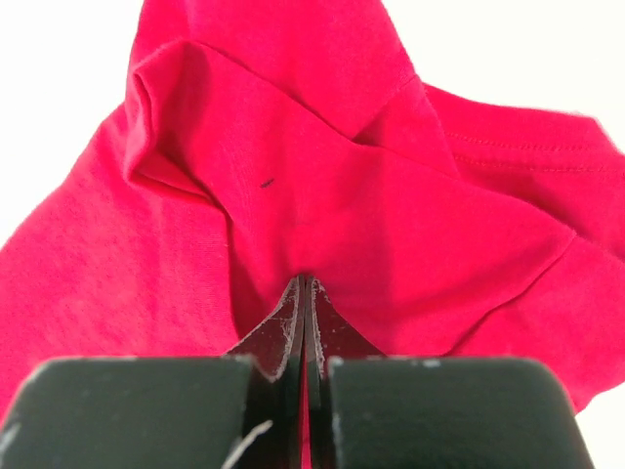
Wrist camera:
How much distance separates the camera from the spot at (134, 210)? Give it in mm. 155mm
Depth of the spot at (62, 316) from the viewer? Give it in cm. 16.2cm
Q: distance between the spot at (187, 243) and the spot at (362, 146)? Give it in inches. 3.1in
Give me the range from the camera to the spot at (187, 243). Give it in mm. 153mm
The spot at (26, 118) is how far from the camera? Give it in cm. 16.4cm
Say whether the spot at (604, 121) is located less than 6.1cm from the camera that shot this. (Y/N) N
